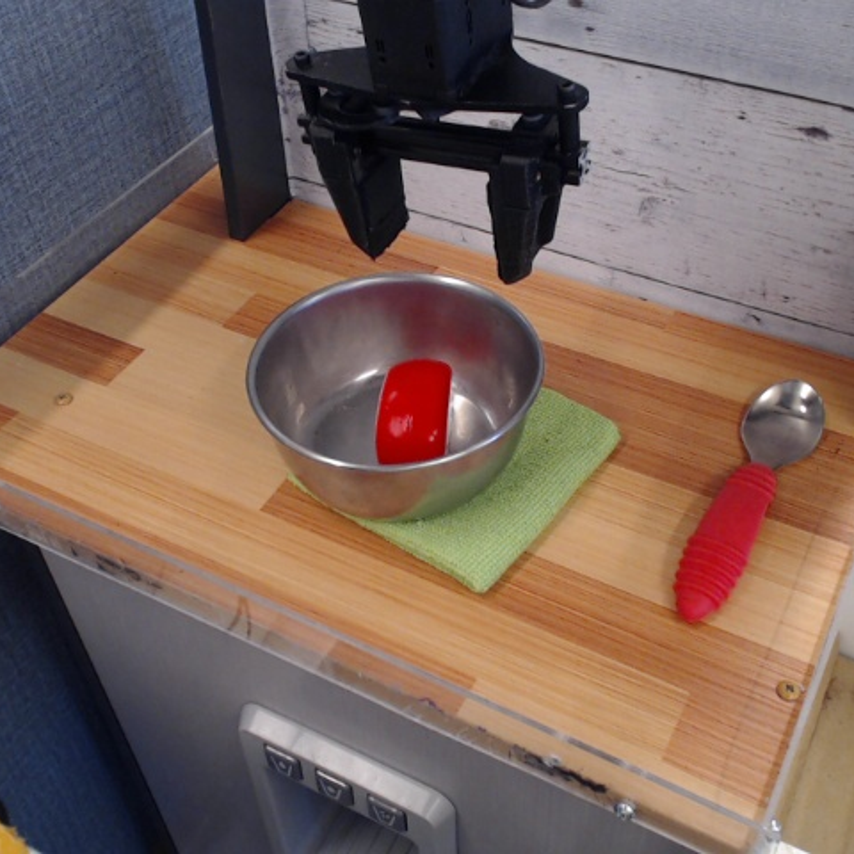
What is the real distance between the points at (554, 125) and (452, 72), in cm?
3.6
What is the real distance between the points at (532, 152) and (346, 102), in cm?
6.9
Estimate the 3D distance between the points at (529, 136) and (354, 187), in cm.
6.7
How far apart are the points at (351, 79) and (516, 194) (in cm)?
6.5
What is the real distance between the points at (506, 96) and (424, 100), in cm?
2.5
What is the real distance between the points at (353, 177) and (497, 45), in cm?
6.3
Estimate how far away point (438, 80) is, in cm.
31.9
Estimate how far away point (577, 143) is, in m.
0.33
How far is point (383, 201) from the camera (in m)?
0.38
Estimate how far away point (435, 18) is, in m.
0.30
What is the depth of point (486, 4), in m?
0.33
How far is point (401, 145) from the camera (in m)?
0.35
